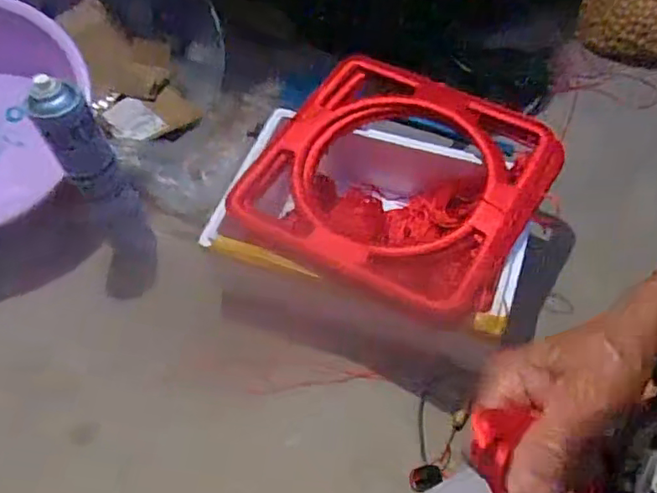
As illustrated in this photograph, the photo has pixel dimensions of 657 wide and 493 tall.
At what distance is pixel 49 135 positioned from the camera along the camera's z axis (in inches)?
29.47

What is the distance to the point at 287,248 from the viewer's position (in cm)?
75.0

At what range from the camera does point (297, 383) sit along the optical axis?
32.48 inches

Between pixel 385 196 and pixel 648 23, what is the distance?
60.1cm

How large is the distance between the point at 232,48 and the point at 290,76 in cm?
12.4

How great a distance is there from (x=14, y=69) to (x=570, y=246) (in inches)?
36.93

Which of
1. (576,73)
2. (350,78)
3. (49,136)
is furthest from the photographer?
(576,73)

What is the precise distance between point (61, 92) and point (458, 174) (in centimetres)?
51.9

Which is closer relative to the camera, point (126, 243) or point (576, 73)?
point (126, 243)

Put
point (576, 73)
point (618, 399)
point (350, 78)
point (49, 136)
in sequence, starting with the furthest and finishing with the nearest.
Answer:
point (576, 73), point (350, 78), point (49, 136), point (618, 399)

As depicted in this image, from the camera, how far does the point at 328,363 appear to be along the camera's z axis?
0.834 m

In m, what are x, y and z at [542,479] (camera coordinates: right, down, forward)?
(0.098, 0.106, 0.266)

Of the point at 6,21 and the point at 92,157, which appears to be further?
the point at 6,21

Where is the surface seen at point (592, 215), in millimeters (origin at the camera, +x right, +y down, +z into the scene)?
(382, -46, 839)

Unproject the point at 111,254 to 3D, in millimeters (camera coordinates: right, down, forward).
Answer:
(-337, 12, 942)

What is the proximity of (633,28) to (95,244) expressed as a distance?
39.53 inches

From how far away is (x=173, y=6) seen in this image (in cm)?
113.5

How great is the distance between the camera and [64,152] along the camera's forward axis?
2.524 ft

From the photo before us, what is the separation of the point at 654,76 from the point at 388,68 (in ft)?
1.783

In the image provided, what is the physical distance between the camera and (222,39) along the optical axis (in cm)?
111.1

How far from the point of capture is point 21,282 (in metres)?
0.925

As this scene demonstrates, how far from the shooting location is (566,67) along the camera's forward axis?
110.2cm

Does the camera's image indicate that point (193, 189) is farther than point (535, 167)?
Yes
